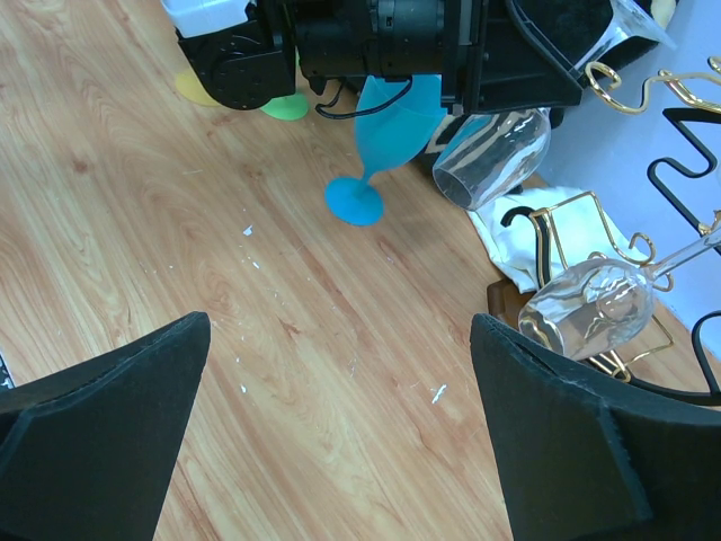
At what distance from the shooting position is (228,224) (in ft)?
1.481

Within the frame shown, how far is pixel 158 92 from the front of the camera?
0.519 metres

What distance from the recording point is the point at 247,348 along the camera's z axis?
38.8 cm

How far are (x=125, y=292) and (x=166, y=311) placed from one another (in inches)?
1.50

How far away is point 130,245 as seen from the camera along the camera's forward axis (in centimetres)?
40.3

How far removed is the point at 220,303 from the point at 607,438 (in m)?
0.372

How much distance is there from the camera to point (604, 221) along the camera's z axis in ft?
2.113

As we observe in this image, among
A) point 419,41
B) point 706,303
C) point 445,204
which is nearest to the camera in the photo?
point 419,41

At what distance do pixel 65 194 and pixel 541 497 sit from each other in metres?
0.460

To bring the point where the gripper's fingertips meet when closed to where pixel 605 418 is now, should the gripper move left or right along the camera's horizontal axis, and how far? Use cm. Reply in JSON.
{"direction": "right", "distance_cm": 4.7}

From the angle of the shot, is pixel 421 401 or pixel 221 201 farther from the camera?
pixel 221 201

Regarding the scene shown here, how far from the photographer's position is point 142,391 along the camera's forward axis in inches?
4.08

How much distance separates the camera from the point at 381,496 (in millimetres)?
359

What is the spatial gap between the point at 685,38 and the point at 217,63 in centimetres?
57.4

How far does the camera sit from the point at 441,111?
414mm

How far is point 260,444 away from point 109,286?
0.187 meters

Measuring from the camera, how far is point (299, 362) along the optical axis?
1.303ft

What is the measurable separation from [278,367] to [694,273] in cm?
60.6

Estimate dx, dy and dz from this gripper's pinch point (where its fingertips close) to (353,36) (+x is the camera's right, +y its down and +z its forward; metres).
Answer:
(0.004, -0.178, 0.150)

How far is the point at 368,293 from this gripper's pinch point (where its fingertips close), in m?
0.316

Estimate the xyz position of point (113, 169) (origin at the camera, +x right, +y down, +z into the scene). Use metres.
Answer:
(-0.248, -0.099, 0.441)

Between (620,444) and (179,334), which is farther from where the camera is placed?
(179,334)

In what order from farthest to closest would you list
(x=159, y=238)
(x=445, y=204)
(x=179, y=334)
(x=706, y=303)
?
(x=706, y=303) → (x=445, y=204) → (x=159, y=238) → (x=179, y=334)

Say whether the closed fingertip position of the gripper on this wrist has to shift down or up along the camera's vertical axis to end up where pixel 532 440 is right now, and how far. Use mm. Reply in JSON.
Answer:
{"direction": "down", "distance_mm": 20}

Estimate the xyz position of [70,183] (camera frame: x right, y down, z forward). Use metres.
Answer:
(-0.275, -0.081, 0.416)

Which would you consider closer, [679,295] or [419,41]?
[419,41]

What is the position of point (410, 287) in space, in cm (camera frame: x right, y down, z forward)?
(5.9, 2.3, 48.8)
